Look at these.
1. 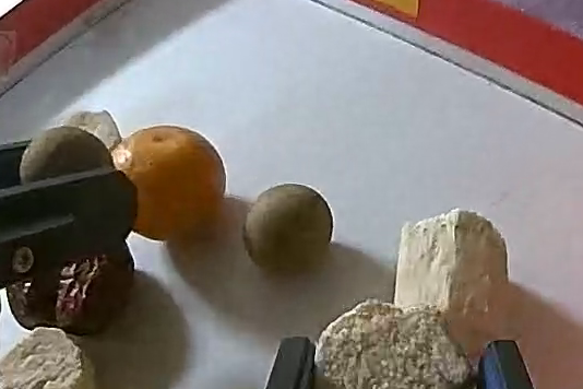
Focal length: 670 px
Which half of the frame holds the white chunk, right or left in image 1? right
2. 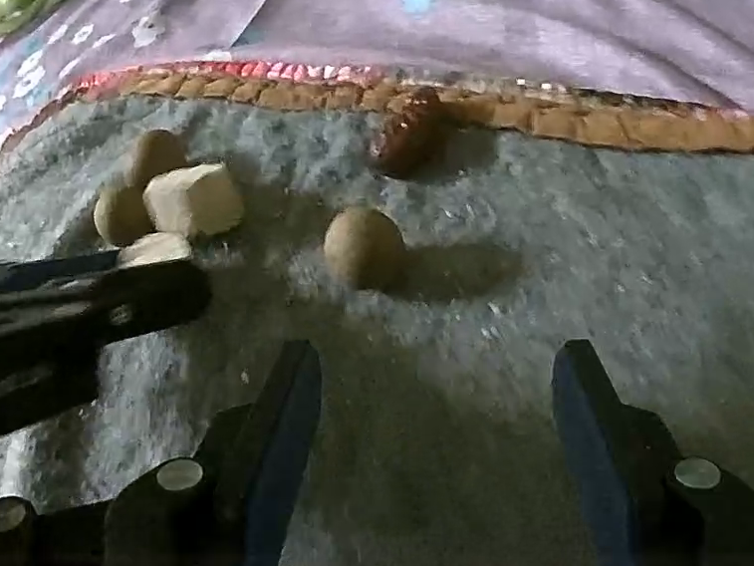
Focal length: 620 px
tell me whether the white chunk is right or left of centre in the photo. left
